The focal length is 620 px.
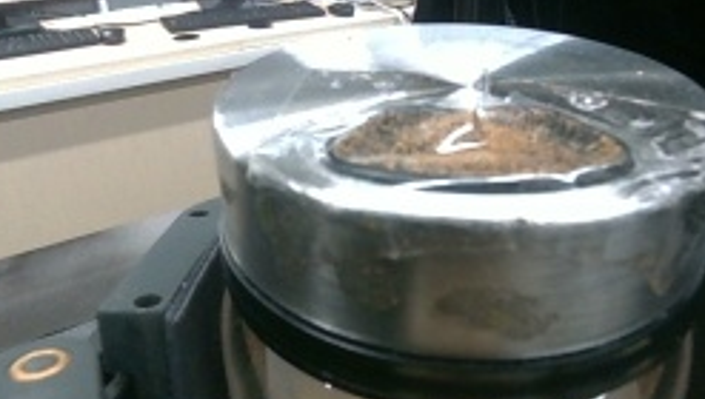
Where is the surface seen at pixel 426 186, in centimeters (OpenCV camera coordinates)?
(0.7, -0.1, 5.8)

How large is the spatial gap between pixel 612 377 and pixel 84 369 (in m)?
0.06

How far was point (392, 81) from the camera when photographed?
3.15 inches

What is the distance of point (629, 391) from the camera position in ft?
0.21

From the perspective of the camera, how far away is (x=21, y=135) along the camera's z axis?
1.35 m

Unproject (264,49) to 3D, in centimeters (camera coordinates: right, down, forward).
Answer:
(-21.5, -36.8, 153.1)

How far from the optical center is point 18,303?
5.681 feet

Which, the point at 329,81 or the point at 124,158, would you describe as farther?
the point at 124,158

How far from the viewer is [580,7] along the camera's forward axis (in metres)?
1.27

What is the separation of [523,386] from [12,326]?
1.85 meters

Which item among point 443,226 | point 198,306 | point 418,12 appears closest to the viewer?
point 443,226

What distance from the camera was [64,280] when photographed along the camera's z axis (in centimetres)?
182.6

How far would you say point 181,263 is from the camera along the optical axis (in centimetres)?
8.1

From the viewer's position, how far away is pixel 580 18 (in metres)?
1.28

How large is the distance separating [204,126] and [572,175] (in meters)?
1.56

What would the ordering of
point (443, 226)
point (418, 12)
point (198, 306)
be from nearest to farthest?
point (443, 226) < point (198, 306) < point (418, 12)

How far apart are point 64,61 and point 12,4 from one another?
0.31 meters

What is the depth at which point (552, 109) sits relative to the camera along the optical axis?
72 millimetres

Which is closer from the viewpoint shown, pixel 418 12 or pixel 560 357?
pixel 560 357

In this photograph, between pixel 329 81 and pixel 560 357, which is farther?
pixel 329 81

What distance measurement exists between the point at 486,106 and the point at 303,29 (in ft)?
5.32

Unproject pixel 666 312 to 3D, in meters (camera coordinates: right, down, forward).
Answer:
(0.033, 0.012, 0.064)
